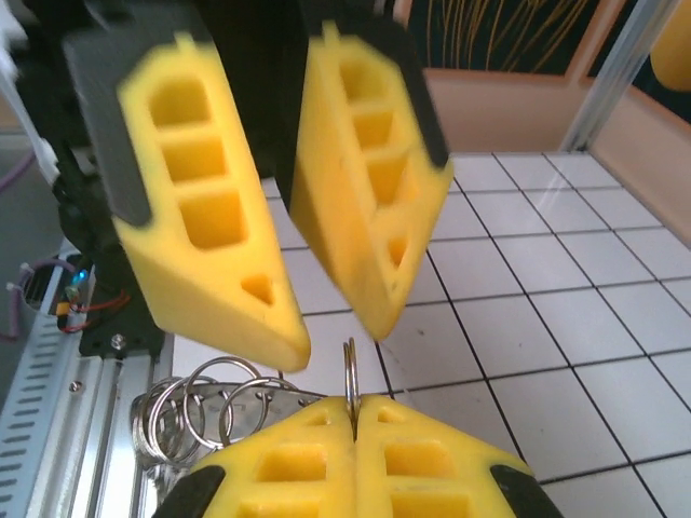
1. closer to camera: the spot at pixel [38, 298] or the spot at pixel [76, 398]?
spot at pixel [76, 398]
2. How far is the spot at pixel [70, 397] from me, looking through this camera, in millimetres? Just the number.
361
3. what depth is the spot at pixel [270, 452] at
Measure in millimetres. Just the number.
69
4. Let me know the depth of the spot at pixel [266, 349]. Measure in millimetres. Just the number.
80
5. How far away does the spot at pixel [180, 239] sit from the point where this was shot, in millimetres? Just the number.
73
